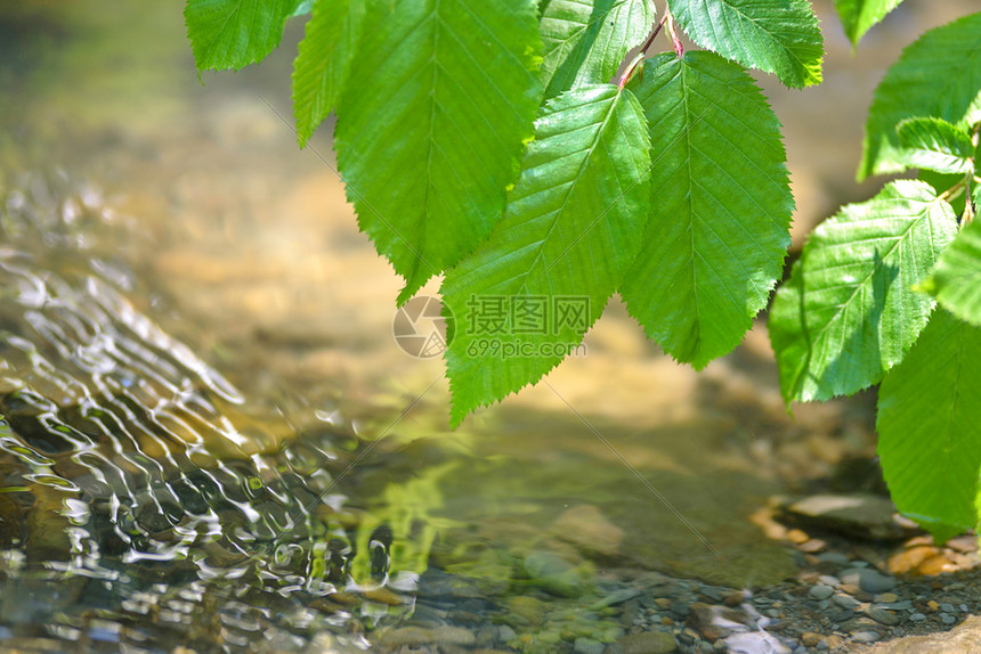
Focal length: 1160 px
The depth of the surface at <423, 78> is 24 centimetres.
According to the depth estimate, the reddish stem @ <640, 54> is 27 centimetres from the camera.
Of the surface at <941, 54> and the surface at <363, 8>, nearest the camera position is the surface at <363, 8>.
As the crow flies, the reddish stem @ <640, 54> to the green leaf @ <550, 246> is 5 centimetres.
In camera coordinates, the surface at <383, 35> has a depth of 24 centimetres.
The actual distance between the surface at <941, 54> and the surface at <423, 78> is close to 17 centimetres.
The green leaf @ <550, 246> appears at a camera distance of 26 centimetres.
